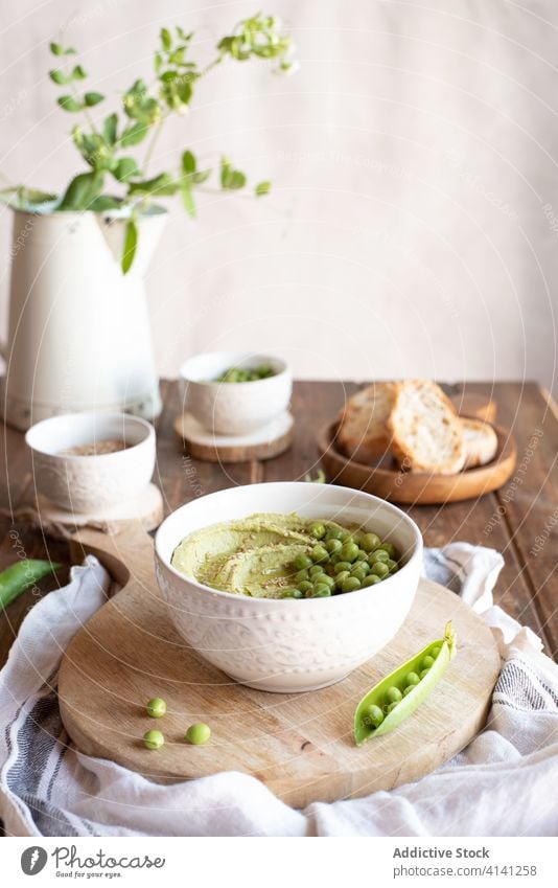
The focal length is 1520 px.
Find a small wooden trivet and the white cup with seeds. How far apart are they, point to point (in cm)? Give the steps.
Small wooden trivet: pixel (235, 444), depth ≈ 122.8 cm
White cup with seeds: pixel (91, 459), depth ≈ 106.3 cm
Offset in the image plane ≈ 9.7 cm
Depth offset = 122.8 - 106.3 = 16.5 cm
Straight-line distance = sqrt(offset in the image plane^2 + depth offset^2) = sqrt(9.7^2 + 16.5^2) = 19.1 cm
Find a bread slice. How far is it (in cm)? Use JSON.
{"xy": [425, 429], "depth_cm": 116.4}
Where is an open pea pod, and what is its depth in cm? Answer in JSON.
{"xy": [403, 689], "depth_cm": 84.9}
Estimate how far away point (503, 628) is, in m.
0.935
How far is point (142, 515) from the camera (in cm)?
109.3
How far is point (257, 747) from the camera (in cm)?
81.8
